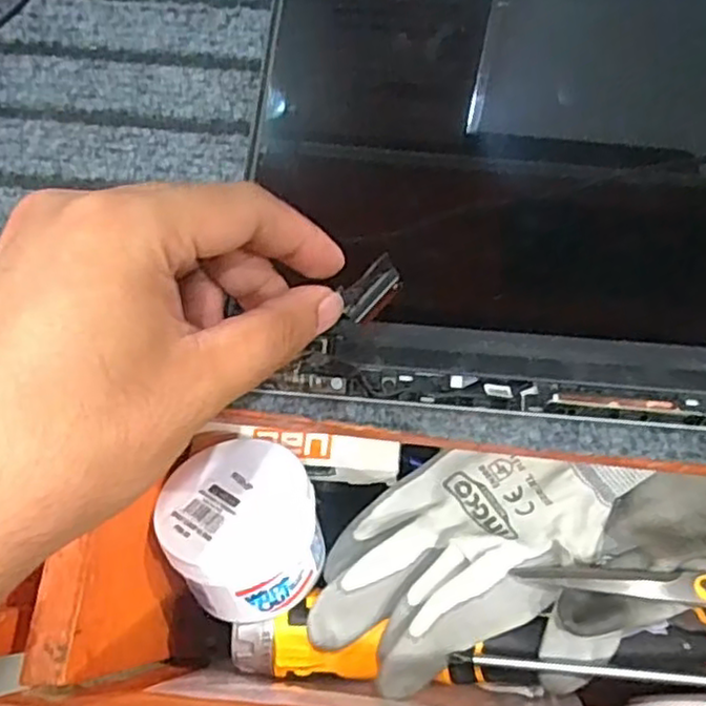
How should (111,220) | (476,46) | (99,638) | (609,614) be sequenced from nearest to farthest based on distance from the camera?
(111,220), (99,638), (609,614), (476,46)

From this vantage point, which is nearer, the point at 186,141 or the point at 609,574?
the point at 186,141

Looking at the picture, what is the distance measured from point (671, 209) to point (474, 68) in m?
0.336

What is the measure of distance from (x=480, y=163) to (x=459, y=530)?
580 mm

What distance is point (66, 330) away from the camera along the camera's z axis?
6.53 inches

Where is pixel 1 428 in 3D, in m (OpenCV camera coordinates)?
(-0.079, 0.017, 0.162)

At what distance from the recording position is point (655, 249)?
917 mm

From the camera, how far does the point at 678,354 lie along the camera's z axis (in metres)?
0.274

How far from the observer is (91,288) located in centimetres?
16.7

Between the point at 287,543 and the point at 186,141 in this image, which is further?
the point at 287,543

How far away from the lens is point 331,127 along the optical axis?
76.6cm

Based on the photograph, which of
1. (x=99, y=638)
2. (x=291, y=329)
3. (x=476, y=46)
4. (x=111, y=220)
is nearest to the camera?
(x=111, y=220)

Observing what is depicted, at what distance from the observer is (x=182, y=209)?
0.182 metres

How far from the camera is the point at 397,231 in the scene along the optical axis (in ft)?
2.799

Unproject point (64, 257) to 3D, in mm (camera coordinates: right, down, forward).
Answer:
(-67, -22, 167)

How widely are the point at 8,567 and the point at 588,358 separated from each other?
207mm

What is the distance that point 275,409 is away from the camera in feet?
0.916

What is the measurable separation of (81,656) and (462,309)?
0.723 meters

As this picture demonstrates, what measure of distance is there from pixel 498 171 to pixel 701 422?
646 millimetres

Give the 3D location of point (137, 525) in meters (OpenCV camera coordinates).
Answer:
(-0.101, 0.081, 0.338)

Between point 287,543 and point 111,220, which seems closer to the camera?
point 111,220

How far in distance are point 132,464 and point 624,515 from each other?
26.8 centimetres

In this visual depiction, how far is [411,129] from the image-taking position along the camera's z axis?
0.780 meters
